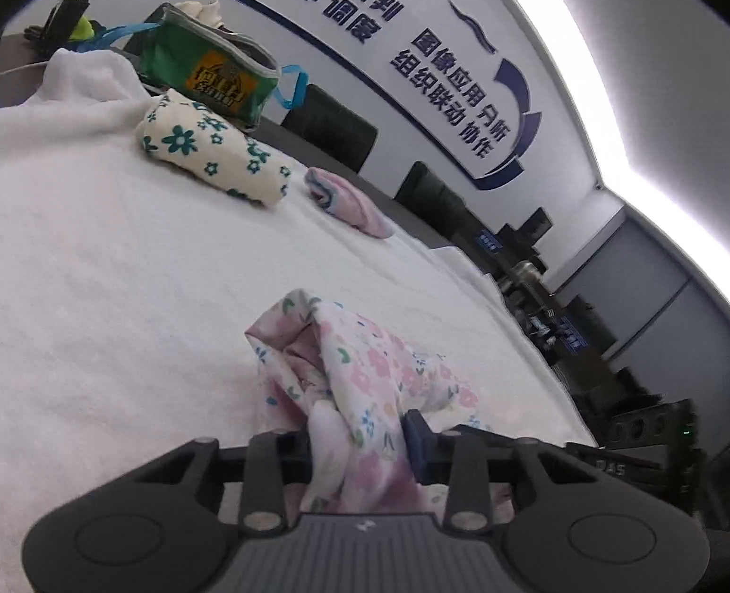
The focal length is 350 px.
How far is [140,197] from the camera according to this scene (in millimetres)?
222

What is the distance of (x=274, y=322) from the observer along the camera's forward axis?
0.466 feet

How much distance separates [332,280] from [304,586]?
0.313m

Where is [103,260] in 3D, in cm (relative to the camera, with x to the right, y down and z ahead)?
(-14.7, -2.5, 15.8)

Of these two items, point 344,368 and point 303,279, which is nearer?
point 344,368

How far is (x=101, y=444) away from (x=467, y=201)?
3662 millimetres

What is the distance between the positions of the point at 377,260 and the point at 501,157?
326.9cm

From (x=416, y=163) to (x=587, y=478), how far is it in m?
1.869

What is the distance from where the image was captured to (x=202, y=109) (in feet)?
1.006

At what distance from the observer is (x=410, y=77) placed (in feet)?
7.771

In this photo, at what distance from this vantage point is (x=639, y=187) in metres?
3.203

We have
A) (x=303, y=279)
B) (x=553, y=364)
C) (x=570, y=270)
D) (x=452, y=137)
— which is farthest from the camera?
(x=570, y=270)

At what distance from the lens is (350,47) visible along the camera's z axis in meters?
2.078

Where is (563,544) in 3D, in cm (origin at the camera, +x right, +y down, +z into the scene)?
(3.5, 4.2, 4.2)

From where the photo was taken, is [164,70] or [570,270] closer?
[164,70]

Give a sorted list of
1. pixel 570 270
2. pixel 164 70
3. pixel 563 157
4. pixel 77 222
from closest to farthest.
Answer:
1. pixel 77 222
2. pixel 164 70
3. pixel 563 157
4. pixel 570 270

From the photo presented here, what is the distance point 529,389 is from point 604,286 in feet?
13.326

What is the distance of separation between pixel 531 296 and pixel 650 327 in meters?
3.608

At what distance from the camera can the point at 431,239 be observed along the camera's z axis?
1.074m

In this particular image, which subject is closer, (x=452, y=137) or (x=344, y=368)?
(x=344, y=368)

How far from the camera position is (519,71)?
8.210 feet

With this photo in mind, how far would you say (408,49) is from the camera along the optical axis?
2.192 metres

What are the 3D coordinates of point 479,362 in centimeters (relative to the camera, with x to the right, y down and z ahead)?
(16.5, 9.2, 47.9)
